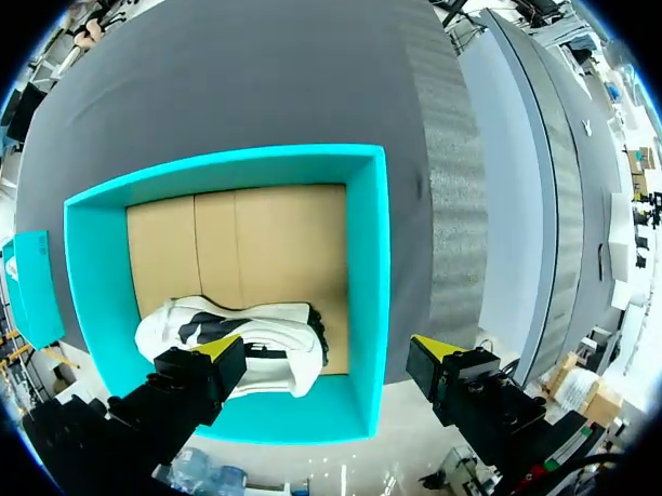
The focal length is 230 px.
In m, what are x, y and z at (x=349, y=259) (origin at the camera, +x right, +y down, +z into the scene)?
(0.024, 0.015, 0.288)

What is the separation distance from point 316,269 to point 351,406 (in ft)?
0.629

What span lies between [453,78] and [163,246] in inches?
22.69

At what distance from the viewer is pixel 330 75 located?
275mm

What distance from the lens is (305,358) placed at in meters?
0.205

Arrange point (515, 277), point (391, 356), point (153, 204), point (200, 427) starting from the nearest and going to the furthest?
1. point (200, 427)
2. point (153, 204)
3. point (391, 356)
4. point (515, 277)

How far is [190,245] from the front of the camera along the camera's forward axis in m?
0.278

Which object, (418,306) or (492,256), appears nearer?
(418,306)

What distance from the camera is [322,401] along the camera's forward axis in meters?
0.255

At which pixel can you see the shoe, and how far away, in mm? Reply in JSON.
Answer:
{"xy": [283, 335], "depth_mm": 224}

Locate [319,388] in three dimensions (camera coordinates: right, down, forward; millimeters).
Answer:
(-16, 202, 284)

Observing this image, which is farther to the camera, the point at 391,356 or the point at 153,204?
the point at 391,356

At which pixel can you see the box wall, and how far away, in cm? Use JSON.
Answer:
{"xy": [368, 270], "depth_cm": 20.3}

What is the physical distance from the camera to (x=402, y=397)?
1.244 m

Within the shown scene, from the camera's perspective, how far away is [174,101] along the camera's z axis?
0.828ft

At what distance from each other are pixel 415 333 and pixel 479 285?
146 mm

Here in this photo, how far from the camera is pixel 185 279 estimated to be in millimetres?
282

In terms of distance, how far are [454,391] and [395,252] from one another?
0.861ft

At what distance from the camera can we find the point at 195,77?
0.251 meters
